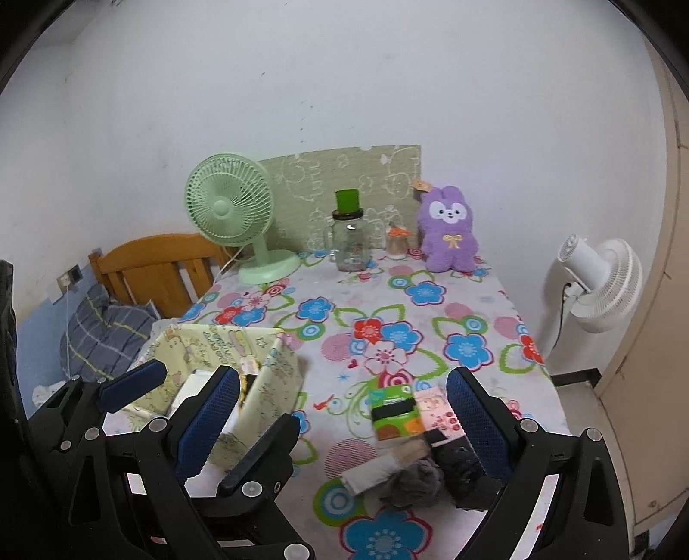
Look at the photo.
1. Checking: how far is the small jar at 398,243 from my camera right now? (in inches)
25.0
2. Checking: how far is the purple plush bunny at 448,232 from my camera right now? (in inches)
21.7
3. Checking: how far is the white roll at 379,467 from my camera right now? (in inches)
8.8
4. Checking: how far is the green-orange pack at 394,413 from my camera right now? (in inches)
10.8
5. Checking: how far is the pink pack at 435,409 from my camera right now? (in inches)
10.8
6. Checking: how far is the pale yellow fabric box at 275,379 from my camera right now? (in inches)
10.5
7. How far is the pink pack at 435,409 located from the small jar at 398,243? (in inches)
17.5
